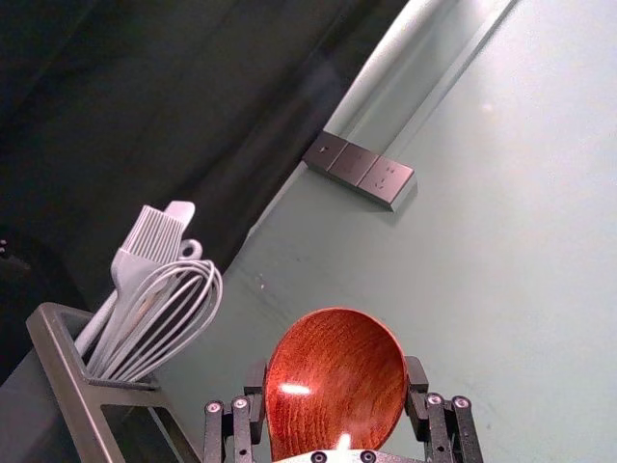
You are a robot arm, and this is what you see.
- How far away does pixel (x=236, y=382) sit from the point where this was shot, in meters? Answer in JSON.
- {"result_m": 0.788}
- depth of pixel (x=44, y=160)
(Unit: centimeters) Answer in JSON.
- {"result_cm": 66.8}
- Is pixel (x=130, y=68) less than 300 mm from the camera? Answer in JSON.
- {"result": false}
